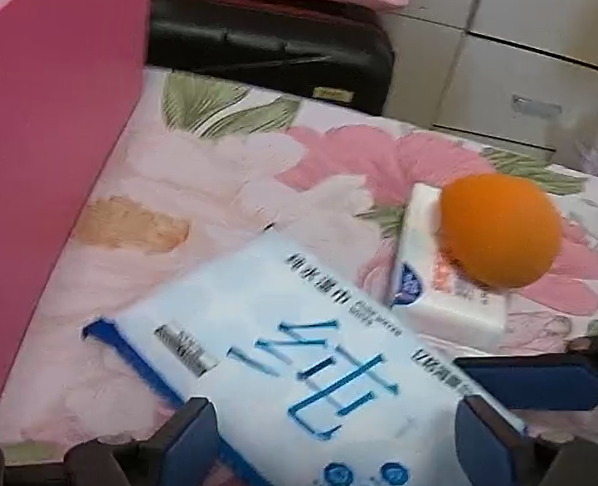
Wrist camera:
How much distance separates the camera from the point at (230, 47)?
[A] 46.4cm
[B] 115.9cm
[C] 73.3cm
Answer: C
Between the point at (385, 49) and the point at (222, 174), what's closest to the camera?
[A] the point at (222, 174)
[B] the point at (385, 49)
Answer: A
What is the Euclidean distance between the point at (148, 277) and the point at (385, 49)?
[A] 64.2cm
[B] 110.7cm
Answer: A
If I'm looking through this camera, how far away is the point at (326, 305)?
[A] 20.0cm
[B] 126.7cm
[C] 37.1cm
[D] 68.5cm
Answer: A
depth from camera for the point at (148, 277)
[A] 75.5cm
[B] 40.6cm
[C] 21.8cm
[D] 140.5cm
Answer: C
